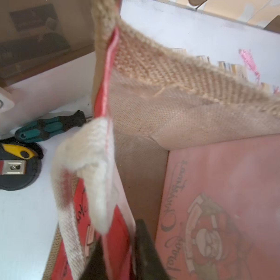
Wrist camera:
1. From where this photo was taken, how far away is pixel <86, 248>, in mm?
Roughly 103 millimetres.
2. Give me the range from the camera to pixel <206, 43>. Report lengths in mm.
Roughly 434 millimetres from the viewpoint.
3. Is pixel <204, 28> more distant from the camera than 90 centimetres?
No.
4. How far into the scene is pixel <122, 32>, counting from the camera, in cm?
Around 6.4 centimetres.
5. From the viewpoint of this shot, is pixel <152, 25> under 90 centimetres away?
Yes.
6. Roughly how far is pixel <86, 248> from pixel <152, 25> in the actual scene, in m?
The distance is about 0.437 metres.
